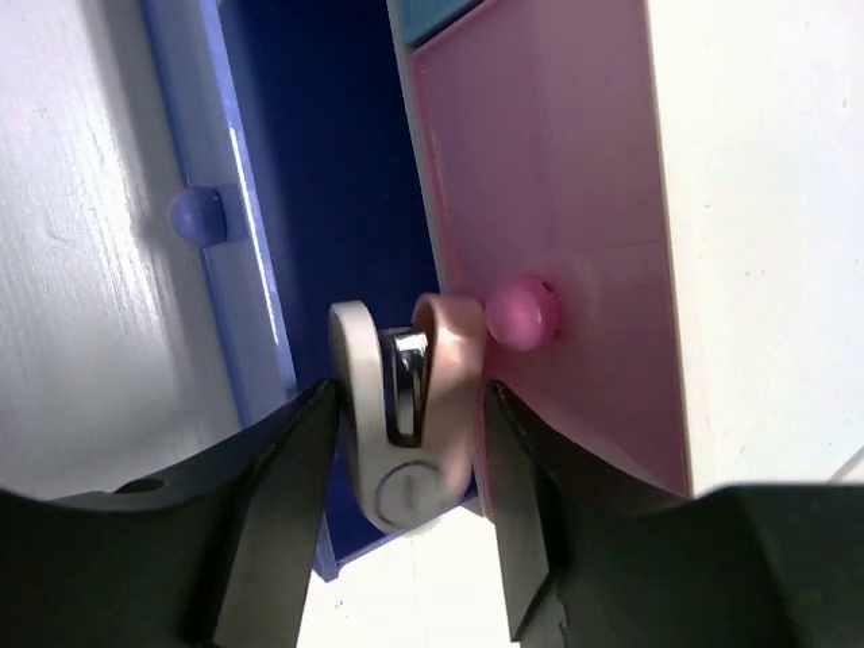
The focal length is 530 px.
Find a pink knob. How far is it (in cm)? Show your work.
Location: (523, 311)
Edges: (487, 326), (558, 303)
Size in pixels = √((558 - 487)² + (326 - 303)²) = 75 px
Real size ≈ 1.8 cm
Depth = focal length · real size / size in pixels = 530 · 1.8 / 75 = 12.7 cm
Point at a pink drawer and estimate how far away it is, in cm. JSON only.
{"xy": [535, 93], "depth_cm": 11.5}
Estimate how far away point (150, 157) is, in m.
0.189
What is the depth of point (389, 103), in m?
0.237
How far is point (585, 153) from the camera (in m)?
0.109
